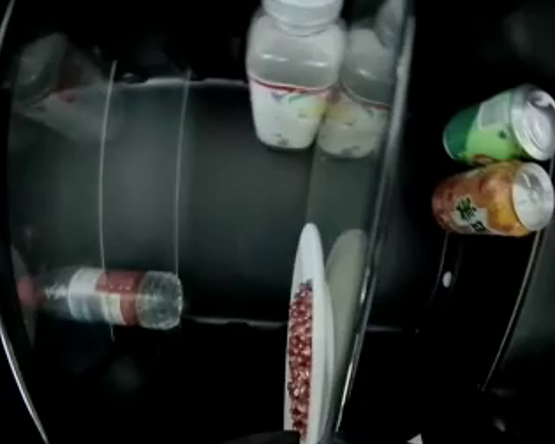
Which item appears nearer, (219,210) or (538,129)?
(538,129)

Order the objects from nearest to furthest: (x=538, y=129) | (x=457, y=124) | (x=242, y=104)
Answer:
(x=538, y=129)
(x=457, y=124)
(x=242, y=104)

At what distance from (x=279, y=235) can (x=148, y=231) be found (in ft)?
0.484

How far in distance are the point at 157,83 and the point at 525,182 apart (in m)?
0.370

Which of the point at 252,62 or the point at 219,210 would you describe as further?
the point at 219,210

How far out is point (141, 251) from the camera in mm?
299

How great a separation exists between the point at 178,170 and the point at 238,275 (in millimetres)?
133

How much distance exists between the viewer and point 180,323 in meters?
0.288

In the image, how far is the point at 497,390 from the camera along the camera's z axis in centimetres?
17.4

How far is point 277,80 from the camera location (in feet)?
0.589

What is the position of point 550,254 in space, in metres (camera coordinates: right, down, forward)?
(0.240, 0.011, 0.167)

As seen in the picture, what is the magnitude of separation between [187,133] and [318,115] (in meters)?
0.151

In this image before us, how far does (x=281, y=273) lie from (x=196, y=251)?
0.318ft

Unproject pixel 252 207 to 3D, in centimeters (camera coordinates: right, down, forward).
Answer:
(-2.6, -1.6, 29.2)

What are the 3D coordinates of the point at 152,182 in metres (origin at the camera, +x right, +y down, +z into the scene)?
(-0.138, -0.048, 0.299)

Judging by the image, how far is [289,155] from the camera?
29.2 centimetres

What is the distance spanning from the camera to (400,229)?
29.2 centimetres

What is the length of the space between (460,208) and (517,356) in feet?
0.525

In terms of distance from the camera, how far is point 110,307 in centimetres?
26.0

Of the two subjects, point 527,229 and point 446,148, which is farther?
point 446,148

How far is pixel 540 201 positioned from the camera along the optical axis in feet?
0.519

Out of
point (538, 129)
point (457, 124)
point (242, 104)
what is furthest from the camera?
point (242, 104)

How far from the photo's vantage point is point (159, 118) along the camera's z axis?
0.980 feet
